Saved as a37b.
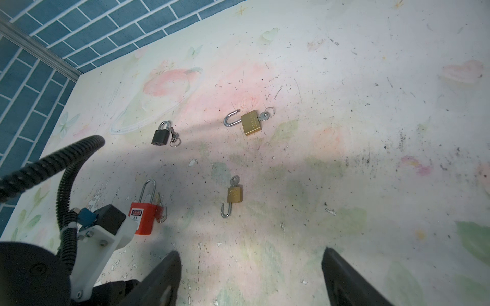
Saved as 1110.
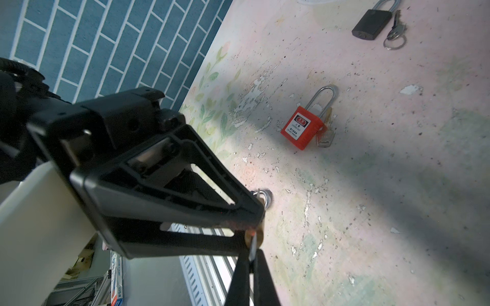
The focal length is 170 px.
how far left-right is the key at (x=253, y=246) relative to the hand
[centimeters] I'd say 0.3 cm to the right.
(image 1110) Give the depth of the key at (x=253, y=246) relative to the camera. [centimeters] 9.3 cm from the camera.
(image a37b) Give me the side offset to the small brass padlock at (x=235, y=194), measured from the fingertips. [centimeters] Close to 1.7 cm to the left.
